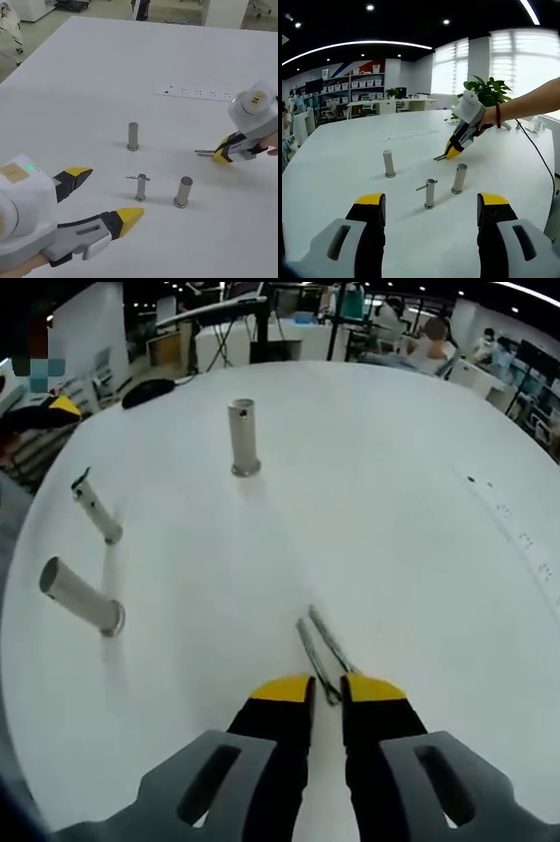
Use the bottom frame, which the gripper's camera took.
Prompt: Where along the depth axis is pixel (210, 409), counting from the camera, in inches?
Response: 11.3 in.

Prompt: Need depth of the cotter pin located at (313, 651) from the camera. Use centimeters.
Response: 12.8 cm.

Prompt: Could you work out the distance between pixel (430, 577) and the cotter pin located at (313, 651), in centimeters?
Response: 9.6 cm.

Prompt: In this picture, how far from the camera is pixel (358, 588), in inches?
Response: 5.8 in.

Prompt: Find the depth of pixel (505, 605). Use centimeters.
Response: 13.2 cm.

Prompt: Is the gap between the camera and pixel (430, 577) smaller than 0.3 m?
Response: Yes.

